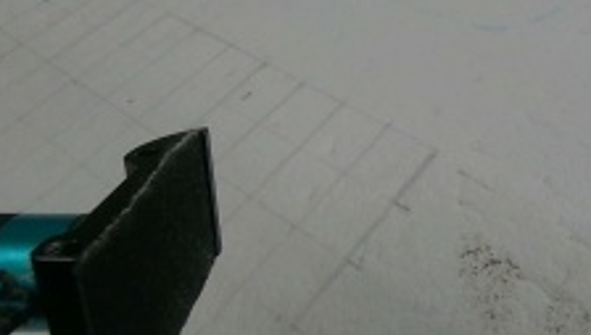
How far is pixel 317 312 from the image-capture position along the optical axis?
15.9 cm

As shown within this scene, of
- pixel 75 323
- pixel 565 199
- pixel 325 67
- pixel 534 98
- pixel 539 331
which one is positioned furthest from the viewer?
pixel 325 67

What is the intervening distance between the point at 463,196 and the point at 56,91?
0.525 ft

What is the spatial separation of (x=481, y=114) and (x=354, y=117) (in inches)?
1.72

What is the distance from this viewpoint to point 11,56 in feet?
0.829

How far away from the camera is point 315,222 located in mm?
176

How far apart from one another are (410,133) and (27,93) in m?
0.149

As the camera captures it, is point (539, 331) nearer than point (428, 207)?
Yes

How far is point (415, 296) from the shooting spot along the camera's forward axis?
0.512ft

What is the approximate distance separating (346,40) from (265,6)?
4.4 centimetres

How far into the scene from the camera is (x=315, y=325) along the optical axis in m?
0.157

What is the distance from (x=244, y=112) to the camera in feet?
0.691

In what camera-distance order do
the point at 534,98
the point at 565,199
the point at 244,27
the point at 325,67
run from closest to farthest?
the point at 565,199
the point at 534,98
the point at 325,67
the point at 244,27

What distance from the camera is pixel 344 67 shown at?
215 mm

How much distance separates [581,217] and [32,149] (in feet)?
0.610

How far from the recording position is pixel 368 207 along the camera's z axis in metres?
0.176

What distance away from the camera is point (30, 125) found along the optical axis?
0.225 meters

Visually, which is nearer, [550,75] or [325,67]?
[550,75]

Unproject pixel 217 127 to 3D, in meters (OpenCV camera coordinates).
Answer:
(-0.026, -0.014, 0.208)

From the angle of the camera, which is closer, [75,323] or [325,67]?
[75,323]

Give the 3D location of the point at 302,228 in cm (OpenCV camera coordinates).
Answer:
(0.3, 1.8, 17.6)

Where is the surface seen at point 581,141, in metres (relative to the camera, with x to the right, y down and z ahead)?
(0.093, -0.008, 0.175)

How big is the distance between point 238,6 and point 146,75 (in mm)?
50
